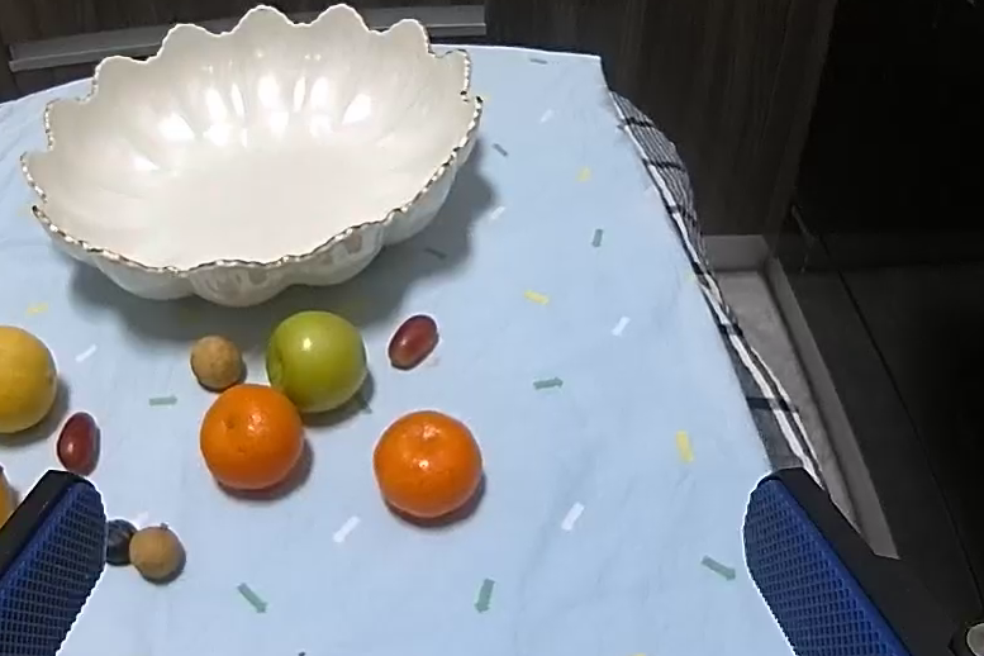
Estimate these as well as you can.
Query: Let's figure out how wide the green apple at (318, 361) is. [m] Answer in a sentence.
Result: The estimated width of the green apple at (318, 361) is 0.05 m.
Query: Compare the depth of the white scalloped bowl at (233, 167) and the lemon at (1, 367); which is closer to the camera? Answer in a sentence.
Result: Of the white scalloped bowl at (233, 167) and the lemon at (1, 367), the lower depth value goes to the lemon.
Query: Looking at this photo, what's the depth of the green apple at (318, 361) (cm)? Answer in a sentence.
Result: The green apple at (318, 361) lies at roughly 34 cm from the camera.
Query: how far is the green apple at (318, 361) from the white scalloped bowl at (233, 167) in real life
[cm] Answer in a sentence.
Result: Measured in 3D, the distance from the white scalloped bowl at (233, 167) to the green apple at (318, 361) is 22 cm.
